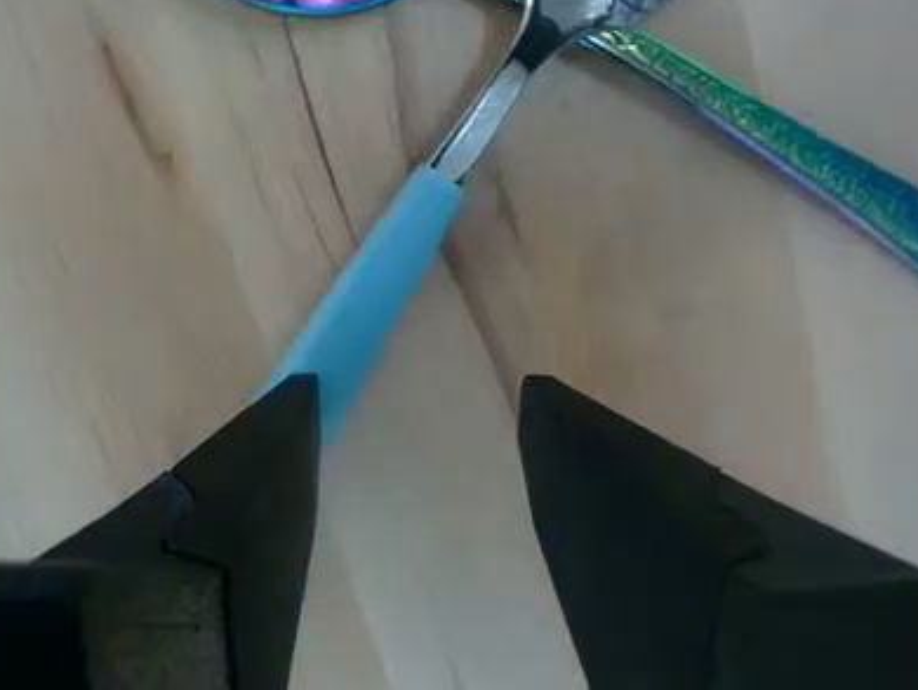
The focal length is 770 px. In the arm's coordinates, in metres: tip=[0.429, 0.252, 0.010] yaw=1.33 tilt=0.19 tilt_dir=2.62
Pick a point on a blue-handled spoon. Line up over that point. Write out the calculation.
Blue-handled spoon: pixel (370, 279)
Going straight down, the gripper lands at: (413, 381)
Gap right in the picture ≈ -0.006 m
Gap up in the picture ≈ 0.017 m
Picture right, in the arm's axes = (cos(yaw), sin(yaw)) = (cos(1.33), sin(1.33)) = (0.238, 0.971)
Picture up, in the arm's axes = (-sin(yaw), cos(yaw)) = (-0.971, 0.238)
Move = gap right × picture right + gap up × picture up = -0.006 × (0.238, 0.971) + 0.017 × (-0.971, 0.238) = (-0.018, -0.002) m
Goal = tip + move = (0.429, 0.252) + (-0.018, -0.002) = (0.411, 0.250) m
Distance to move = √((-0.018)² + (-0.002)²) = 0.018 m
Lined up already (within 0.02 m)? 0.018 < 0.02, so yes
